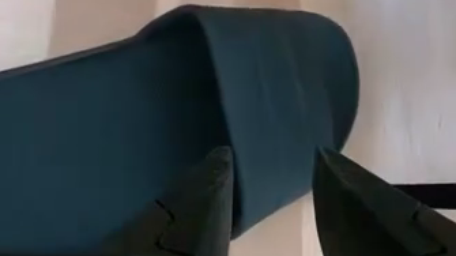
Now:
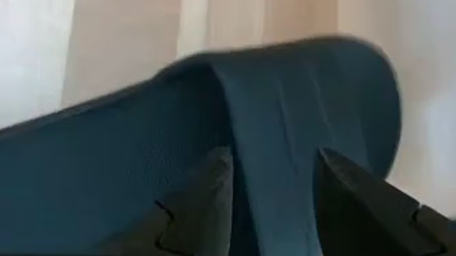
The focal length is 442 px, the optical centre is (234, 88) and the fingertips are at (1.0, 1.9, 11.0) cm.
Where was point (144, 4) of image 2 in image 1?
out of view
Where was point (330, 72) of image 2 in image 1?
[300, 39]
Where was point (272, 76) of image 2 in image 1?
[251, 34]
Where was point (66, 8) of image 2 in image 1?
out of view
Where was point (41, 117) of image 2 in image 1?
[29, 66]
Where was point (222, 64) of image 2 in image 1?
[206, 16]
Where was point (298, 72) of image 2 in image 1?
[274, 34]
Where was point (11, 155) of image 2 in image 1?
[3, 94]
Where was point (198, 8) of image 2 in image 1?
out of view
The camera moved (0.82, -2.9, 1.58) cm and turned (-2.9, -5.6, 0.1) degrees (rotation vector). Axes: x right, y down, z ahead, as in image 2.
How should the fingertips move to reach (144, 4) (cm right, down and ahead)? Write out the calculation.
Same point in image 1: out of view, so can't triangulate
Depth ≈ 20.5 cm
Right of the camera = (x - centre x) · depth / focal length = (144 - 234) · 20.5 / 442 = -4.2 cm
Down from the camera = (y - centre y) · depth / focal length = (4 - 88) · 20.5 / 442 = -3.9 cm
Offset = (right, down, depth) - fingertips = (-4.2, -3.9, 20.5) - (1.0, 1.9, 11.0) = (-5.2, -5.8, 9.5) cm
Would the fingertips close on that exact spot? no
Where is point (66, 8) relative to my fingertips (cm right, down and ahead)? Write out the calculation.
Same point in image 1: out of view, so can't triangulate
Depth ≈ 18.8 cm
Right of the camera = (x - centre x) · depth / focal length = (66 - 234) · 18.8 / 442 = -7.1 cm
Down from the camera = (y - centre y) · depth / focal length = (8 - 88) · 18.8 / 442 = -3.4 cm
Offset = (right, down, depth) - fingertips = (-7.1, -3.4, 18.8) - (1.0, 1.9, 11.0) = (-8.1, -5.3, 7.8) cm
Would the fingertips close on that exact spot? no
